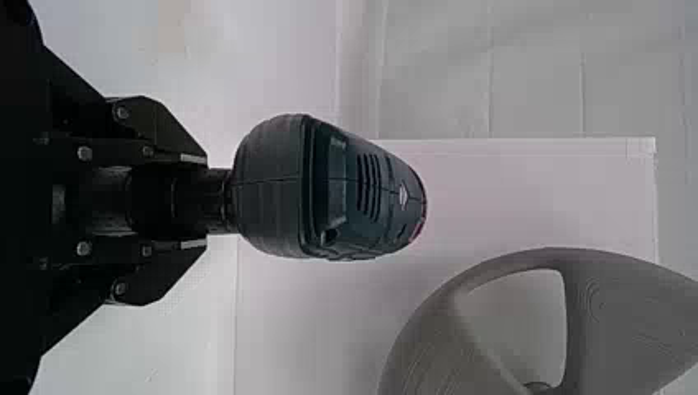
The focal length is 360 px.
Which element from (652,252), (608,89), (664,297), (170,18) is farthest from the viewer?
(608,89)

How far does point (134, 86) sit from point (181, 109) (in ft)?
0.170

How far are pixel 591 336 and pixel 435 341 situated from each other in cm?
10.5

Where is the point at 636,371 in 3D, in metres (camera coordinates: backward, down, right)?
(-0.233, 0.113, 0.191)

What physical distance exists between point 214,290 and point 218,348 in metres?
0.056

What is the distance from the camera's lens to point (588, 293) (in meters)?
0.242

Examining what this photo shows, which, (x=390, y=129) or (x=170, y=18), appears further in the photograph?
(x=390, y=129)

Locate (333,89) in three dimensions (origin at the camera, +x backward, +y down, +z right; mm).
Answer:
(-926, -288, -38)

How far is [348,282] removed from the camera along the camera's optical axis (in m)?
0.356

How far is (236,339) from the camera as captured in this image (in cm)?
36.5

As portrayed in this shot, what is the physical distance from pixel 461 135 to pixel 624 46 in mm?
464

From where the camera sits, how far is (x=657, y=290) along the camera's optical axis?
23.3 centimetres

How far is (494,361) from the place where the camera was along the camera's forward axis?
0.852ft

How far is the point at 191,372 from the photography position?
11.55 inches

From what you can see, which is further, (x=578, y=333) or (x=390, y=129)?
(x=390, y=129)

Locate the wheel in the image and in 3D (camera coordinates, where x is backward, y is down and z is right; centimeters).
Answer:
(604,308), at (-23.8, 7.3, 17.4)

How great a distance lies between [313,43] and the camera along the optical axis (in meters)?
0.715

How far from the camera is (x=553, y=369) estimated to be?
1.075ft

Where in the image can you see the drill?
(330, 195)
